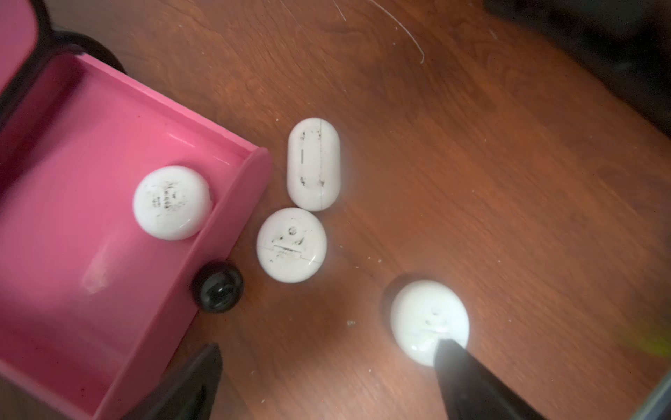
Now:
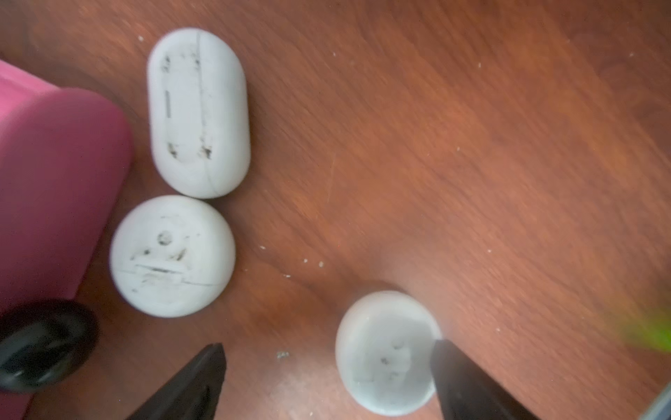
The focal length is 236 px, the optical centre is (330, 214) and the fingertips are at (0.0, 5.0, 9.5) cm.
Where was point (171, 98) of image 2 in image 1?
[303, 153]
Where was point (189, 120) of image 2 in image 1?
[313, 165]
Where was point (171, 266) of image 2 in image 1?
[294, 247]
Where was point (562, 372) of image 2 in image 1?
[564, 360]
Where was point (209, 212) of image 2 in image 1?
[315, 219]
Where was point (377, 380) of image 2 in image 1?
[422, 335]
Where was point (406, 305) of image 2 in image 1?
[442, 289]
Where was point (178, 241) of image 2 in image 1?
[300, 233]
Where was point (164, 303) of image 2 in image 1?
[288, 270]
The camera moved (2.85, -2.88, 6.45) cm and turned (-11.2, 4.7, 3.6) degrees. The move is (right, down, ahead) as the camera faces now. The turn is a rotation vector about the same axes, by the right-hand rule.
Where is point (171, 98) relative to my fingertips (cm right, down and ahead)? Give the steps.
Match in image 1: (303, 153)
Lens distortion: small
Corrected for the turn = (303, 153) rotated by (11.2, -4.7, -3.6) degrees = (275, 102)
Shift in x = 275 - 171 = 104 px
Pixels from centre = 275 - 330 = -55 px
Depth = (focal length * move right - pixels from centre * move ahead) / shift = (236 * 2.85 - (-55) * 6.45) / 104 = (672.6 - (-354.75)) / 104 = 1027.35 / 104 = 9.9 cm
Right of the camera ~ -6.7 cm
Down from the camera ~ -4.6 cm
Offset = (right, down, depth) - fingertips = (-6.7, -4.6, 9.9) - (0.0, 5.0, 9.5) = (-6.7, -9.6, 0.4) cm
If I closed now, would that point be between the fingertips? no
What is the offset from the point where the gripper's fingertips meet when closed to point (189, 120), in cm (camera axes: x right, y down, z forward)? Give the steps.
Match in image 1: (313, 165)
Lens distortion: small
Corrected for the turn = (313, 165) rotated by (11.2, -4.7, -3.6) degrees = (287, 115)
Shift in x = 287 - 189 = 98 px
Pixels from centre = 287 - 330 = -43 px
Depth = (focal length * move right - pixels from centre * move ahead) / shift = (236 * 2.85 - (-43) * 6.45) / 98 = (672.6 - (-277.35)) / 98 = 949.95 / 98 = 9.7 cm
Right of the camera ~ -5.8 cm
Down from the camera ~ -3.7 cm
Offset = (right, down, depth) - fingertips = (-5.8, -3.7, 9.7) - (0.0, 5.0, 9.5) = (-5.8, -8.7, 0.2) cm
If I closed now, would that point be between the fingertips? no
